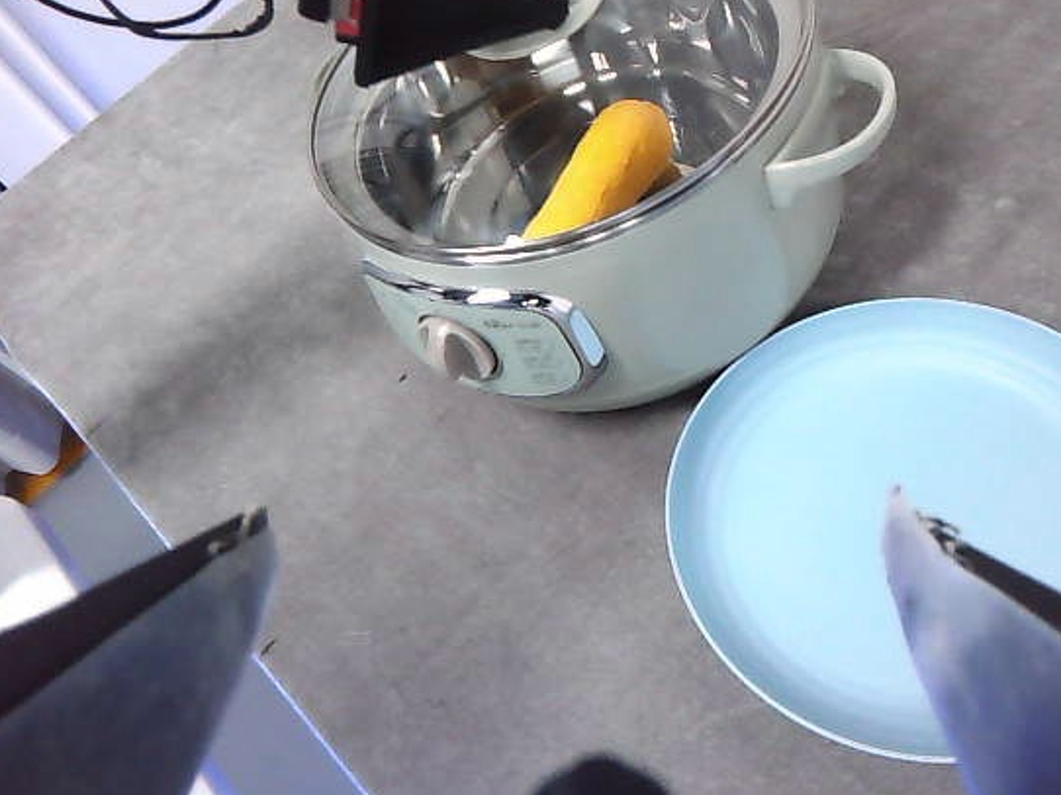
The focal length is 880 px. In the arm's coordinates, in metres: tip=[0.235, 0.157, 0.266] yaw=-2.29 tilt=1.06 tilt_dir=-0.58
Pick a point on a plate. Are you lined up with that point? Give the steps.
Plate: pixel (1042, 482)
Going straight down, the gripper lands: below the image
Error right in the image ≈ 0.136 m
Error up in the image ≈ 0.127 m
Image right, in the arm's axes = (cos(yaw), sin(yaw)) = (cos(-2.29), sin(-2.29)) = (-0.659, -0.752)
Image up, in the arm's axes = (-sin(yaw), cos(yaw)) = (0.752, -0.659)
Move = error right × image right + error up × image up = 0.136 × (-0.659, -0.752) + 0.127 × (0.752, -0.659) = (0.006, -0.186) m
New position = tip + move = (0.235, 0.157) + (0.006, -0.186) = (0.241, -0.029) m
Distance to move = √(0.006² + (-0.186)²) = 0.186 m
Lined up (within 0.02 m)? 0.186 ≥ 0.02, so no
